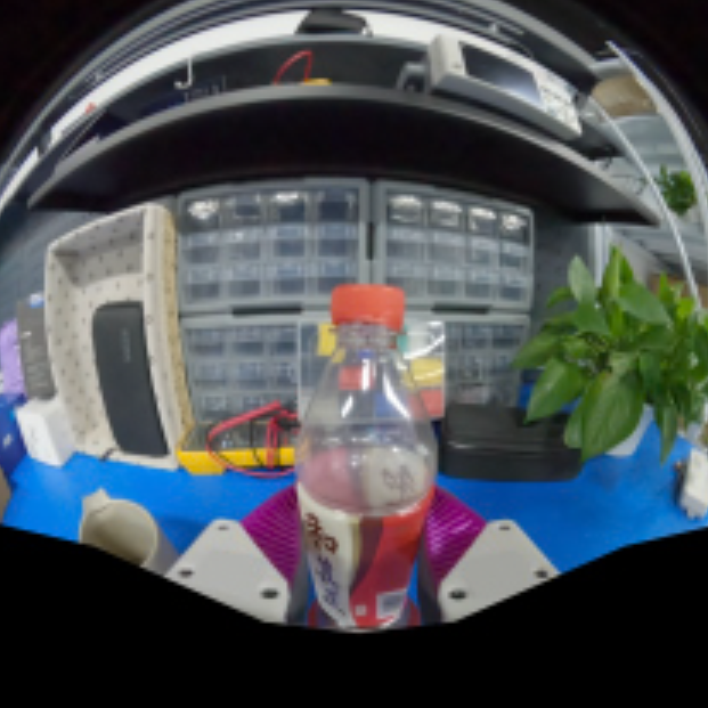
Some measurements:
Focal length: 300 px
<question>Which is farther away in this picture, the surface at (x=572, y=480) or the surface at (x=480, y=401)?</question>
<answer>the surface at (x=480, y=401)</answer>
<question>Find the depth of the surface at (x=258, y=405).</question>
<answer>around 411 millimeters</answer>
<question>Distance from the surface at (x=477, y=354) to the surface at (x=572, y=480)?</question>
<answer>around 249 millimeters</answer>
